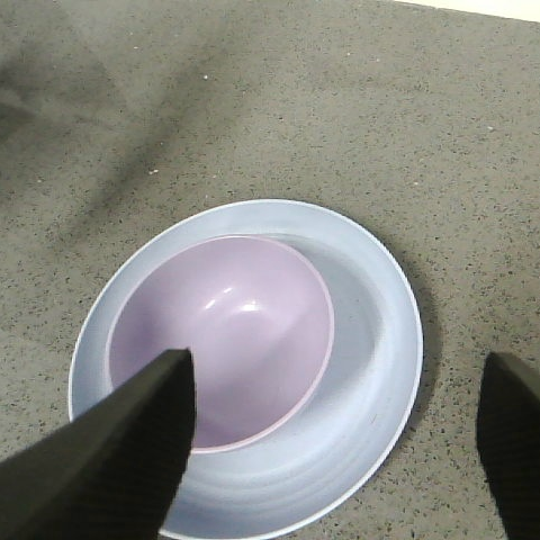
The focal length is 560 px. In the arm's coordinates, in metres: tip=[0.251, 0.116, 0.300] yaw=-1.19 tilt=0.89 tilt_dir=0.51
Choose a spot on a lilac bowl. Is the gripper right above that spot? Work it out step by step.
Lilac bowl: pixel (242, 300)
Where the gripper would land: (396, 501)
Gap right in the picture: about -0.099 m
Gap up in the picture: about 0.125 m
Picture right, in the arm's axes = (cos(yaw), sin(yaw)) = (cos(-1.19), sin(-1.19)) = (0.372, -0.928)
Picture up, in the arm's axes = (-sin(yaw), cos(yaw)) = (0.928, 0.372)
Move = gap right * picture right + gap up * picture up = -0.099 * (0.372, -0.928) + 0.125 * (0.928, 0.372) = (0.079, 0.138) m
Goal = tip + move = (0.251, 0.116) + (0.079, 0.138) = (0.330, 0.254) m
Length of the move = sqrt(0.079^2 + 0.138^2) = 0.159 m
Lined up (within 0.02 m)? 0.159 >= 0.02, so no
